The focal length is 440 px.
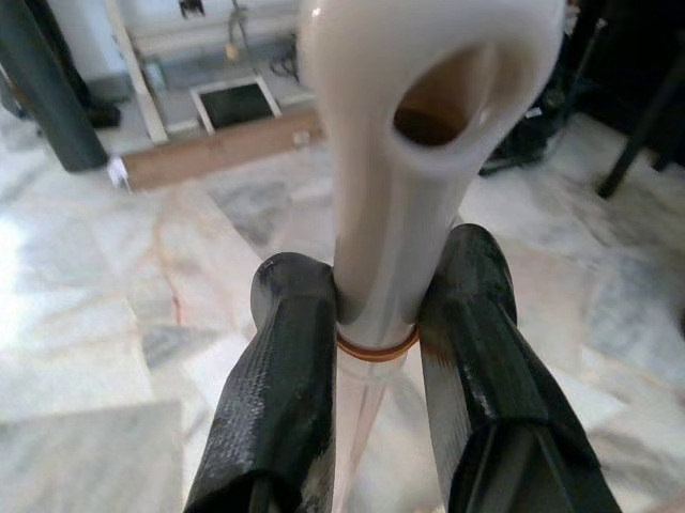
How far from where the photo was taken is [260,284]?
0.354 ft

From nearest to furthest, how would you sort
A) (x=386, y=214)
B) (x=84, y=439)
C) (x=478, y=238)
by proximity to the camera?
(x=386, y=214) → (x=478, y=238) → (x=84, y=439)

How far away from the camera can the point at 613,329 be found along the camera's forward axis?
38.41 inches

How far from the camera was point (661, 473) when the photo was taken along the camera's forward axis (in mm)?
794

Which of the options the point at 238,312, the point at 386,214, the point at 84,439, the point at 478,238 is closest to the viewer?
the point at 386,214

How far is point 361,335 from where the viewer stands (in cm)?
9.8

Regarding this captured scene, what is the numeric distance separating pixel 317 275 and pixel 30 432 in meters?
0.99

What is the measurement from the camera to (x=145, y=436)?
816 millimetres

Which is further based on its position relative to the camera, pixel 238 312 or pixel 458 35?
pixel 238 312

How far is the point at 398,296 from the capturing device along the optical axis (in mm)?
85

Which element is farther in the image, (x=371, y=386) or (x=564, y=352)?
(x=564, y=352)

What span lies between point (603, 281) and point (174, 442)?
1017 mm

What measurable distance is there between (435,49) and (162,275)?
1097mm

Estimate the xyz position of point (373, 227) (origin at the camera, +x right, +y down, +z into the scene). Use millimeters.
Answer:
(4, -4, 71)

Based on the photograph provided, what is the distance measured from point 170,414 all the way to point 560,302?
877mm

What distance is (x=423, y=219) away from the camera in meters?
0.07

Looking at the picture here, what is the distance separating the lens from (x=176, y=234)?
1153 millimetres

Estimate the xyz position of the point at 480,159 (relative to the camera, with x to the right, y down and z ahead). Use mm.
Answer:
(21, -15, 69)

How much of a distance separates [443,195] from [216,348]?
0.94 m

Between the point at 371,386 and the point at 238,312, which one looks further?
the point at 238,312

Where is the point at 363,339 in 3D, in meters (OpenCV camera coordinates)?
(0.003, 0.019, 0.099)

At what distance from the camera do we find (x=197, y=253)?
43.70 inches

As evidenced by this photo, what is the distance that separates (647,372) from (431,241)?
1060 millimetres
